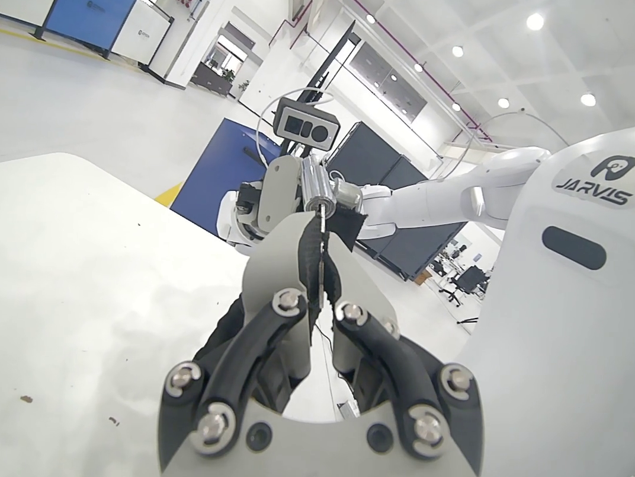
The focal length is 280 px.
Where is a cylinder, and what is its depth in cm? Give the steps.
Position in the image: (316, 183)
Edge pixels: (301, 189), (330, 186)
Size in pixels = sqrt((330 - 301)^2 + (189 - 186)^2) = 29 px
True size: about 1.8 cm
Depth = focal length * true size / size in pixels = 280 * 1.8 / 29 = 17.4 cm
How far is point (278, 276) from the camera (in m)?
0.10
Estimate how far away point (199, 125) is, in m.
4.38
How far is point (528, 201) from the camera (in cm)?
32.3
